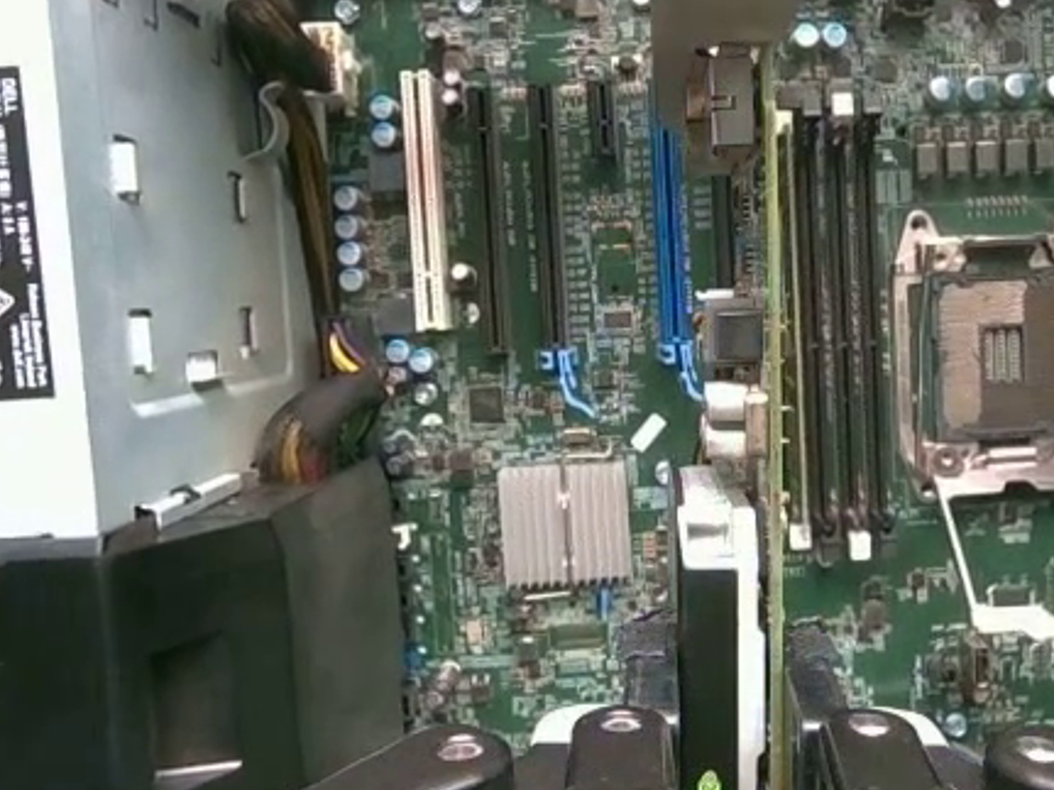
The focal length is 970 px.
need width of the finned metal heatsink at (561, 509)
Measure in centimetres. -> approx. 4.3 centimetres
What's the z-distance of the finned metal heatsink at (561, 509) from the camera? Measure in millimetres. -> approx. 333 millimetres
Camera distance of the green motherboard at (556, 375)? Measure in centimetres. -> approx. 33.3 centimetres
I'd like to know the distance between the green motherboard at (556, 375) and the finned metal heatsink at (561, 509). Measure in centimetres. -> approx. 4.6 centimetres
